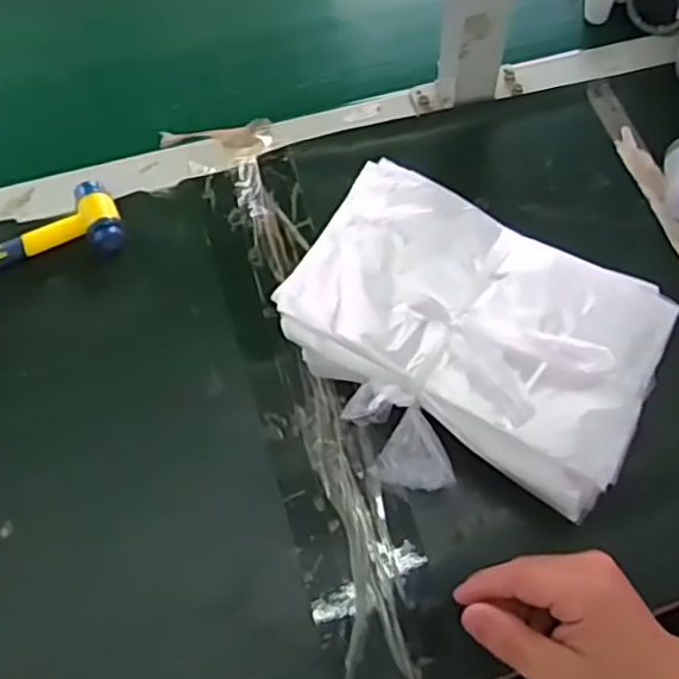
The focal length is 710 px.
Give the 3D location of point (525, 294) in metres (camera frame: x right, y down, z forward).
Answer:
(0.123, -0.030, 0.459)

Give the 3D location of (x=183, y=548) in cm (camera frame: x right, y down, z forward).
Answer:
(-9.7, 13.1, 48.3)

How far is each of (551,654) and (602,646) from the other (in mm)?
27

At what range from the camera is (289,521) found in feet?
1.552

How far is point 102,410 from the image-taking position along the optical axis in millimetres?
517

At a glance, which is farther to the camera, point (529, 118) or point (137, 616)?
point (529, 118)

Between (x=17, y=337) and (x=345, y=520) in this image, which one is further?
(x=17, y=337)

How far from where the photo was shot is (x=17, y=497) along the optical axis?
492mm

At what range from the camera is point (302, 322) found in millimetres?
456

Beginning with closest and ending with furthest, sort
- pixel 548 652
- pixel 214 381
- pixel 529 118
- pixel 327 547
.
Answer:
pixel 548 652 < pixel 327 547 < pixel 214 381 < pixel 529 118

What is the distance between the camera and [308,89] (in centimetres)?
60.6

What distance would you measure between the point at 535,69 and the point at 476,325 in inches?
11.28

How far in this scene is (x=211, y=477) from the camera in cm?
49.4

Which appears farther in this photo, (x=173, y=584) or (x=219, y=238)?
(x=219, y=238)

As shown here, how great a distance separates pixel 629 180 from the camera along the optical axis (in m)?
0.560

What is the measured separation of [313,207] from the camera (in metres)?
0.548

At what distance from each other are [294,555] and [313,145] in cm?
30.9

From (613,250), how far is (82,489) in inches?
16.31

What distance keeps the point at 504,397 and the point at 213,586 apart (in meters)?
0.217

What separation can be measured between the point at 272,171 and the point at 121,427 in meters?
0.218

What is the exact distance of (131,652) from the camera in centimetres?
46.5

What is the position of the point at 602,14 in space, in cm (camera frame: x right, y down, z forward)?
(24.8, -30.7, 61.9)

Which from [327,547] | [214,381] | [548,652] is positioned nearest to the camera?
[548,652]
